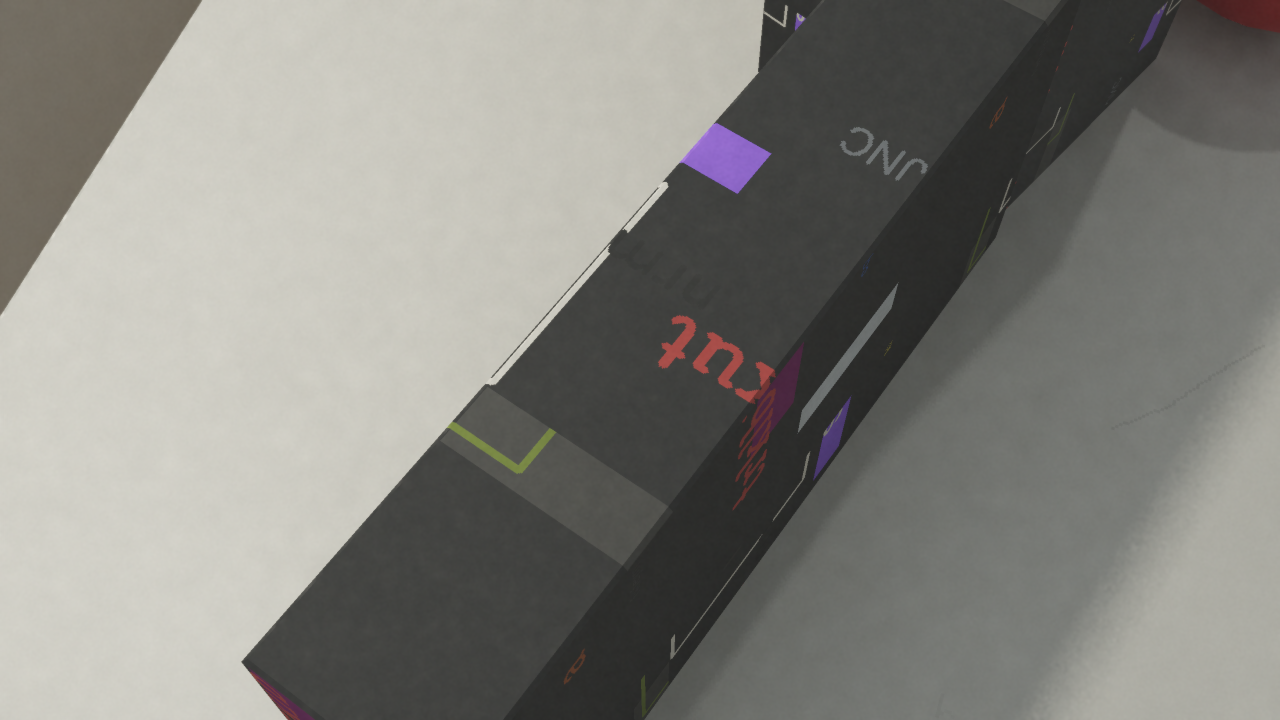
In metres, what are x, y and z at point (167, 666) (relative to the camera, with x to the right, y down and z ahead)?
(-0.096, 0.063, 0.300)

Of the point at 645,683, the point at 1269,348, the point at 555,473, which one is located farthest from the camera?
the point at 1269,348

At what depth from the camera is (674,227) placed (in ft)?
0.795

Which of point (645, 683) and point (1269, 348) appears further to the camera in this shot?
point (1269, 348)

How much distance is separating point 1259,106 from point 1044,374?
9.9 centimetres

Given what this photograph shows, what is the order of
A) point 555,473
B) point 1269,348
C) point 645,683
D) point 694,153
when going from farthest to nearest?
point 1269,348 → point 645,683 → point 694,153 → point 555,473

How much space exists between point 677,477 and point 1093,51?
0.532ft

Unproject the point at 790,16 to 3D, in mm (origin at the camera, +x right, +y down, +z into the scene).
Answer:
(36, -81, 347)

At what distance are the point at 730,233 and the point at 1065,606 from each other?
12.0 centimetres

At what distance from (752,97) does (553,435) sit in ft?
0.239

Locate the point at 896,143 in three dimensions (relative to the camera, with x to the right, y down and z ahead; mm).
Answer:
(44, -37, 250)

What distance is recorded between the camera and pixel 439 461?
0.222 metres

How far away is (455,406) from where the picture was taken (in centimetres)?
32.8

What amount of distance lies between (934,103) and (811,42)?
0.081ft

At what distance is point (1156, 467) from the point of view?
12.58 inches

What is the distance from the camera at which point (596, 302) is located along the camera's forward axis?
0.235 metres

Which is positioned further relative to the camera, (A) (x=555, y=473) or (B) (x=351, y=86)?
(B) (x=351, y=86)

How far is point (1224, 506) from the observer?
0.315 meters

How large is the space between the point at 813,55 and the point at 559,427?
8.5 cm

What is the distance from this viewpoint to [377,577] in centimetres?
21.3

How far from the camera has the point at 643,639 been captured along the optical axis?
0.250 m

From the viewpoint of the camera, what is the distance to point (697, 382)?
0.228 m

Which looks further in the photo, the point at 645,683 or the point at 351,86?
the point at 351,86
